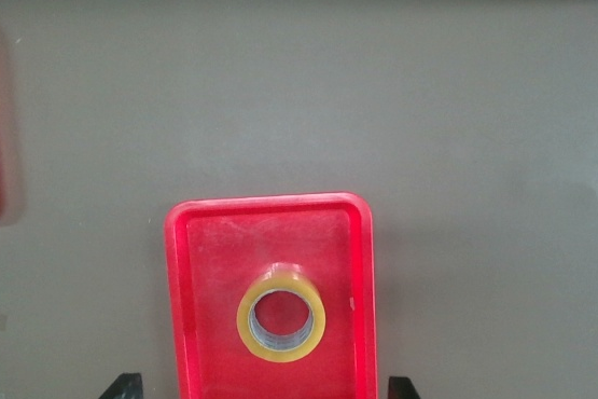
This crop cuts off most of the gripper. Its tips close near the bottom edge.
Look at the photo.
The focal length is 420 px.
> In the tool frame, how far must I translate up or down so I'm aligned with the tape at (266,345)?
Down by 0.126 m
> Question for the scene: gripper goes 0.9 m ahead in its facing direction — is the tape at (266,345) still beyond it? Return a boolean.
False
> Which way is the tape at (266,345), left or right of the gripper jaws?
Left
